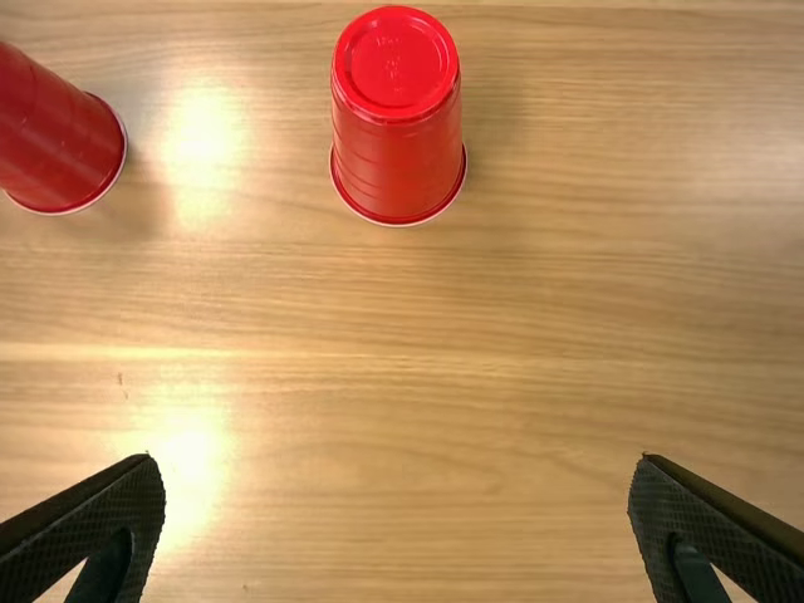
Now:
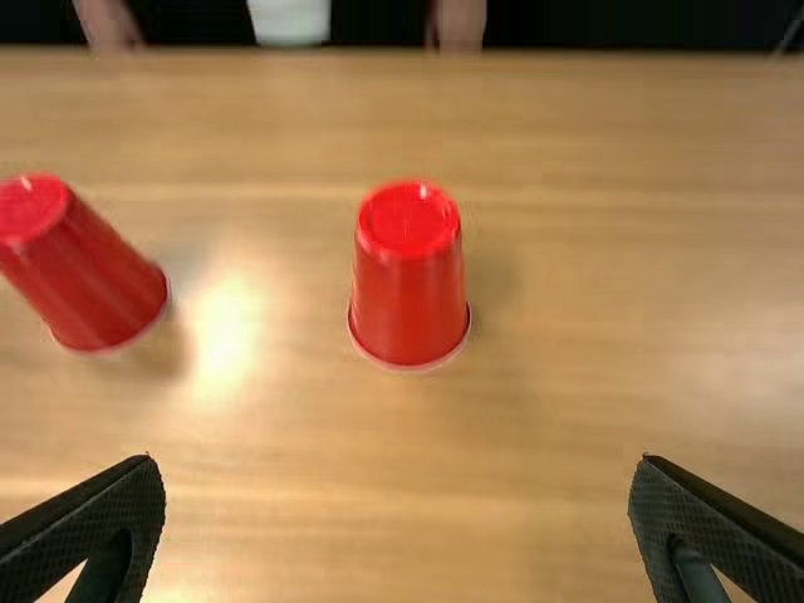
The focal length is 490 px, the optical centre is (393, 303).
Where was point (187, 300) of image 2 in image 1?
[149, 145]
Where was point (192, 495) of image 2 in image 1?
[186, 356]
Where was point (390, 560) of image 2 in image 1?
[381, 412]
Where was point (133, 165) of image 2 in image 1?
out of view
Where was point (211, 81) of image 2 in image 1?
out of view
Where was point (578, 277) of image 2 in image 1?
[593, 113]
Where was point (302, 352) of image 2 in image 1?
[283, 206]
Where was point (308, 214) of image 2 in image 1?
[277, 29]
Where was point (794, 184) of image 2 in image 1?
out of view
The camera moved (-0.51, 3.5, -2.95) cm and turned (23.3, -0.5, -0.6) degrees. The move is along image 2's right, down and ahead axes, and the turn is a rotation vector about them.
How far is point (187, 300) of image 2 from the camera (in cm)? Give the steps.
Same point in image 1: (149, 145)
Lens distortion: small
Corrected for the turn = (149, 145) rotated by (-23.3, 0.5, 0.6) degrees = (166, 347)
Parallax in y = 347 − 300 = 47 px
Pixels from centre = 347 − 303 = 44 px
Depth = (focal length × move down − pixels from centre × move ahead) ÷ parallax = (490 × 3.5 − 44 × (-2.95)) ÷ 47 = (1715 − (-129.8)) ÷ 47 = 1844.8 ÷ 47 = 39.3 cm
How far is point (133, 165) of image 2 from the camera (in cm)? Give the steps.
Same point in image 1: out of view, so can't triangulate
Depth ≈ 48.8 cm
